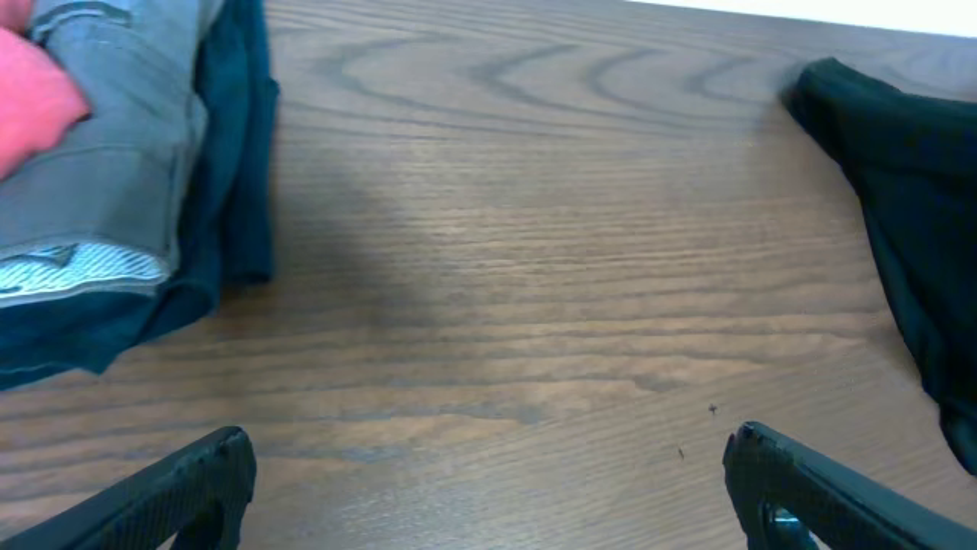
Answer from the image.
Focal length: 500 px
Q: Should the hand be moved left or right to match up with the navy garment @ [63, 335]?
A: left
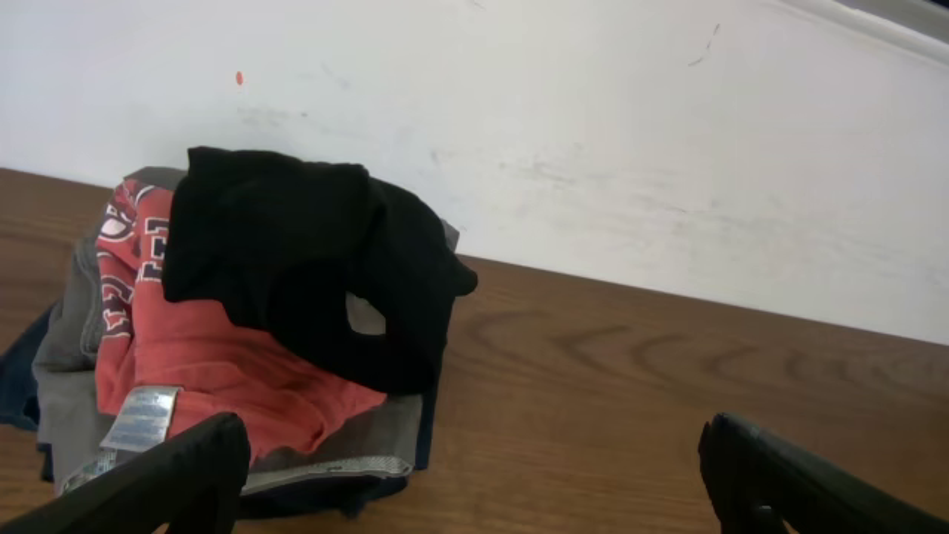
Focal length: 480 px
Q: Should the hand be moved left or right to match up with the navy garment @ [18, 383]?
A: left
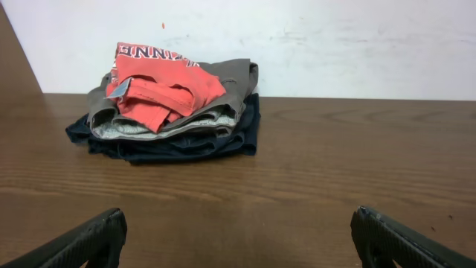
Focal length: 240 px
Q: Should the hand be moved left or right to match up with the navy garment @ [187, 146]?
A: left
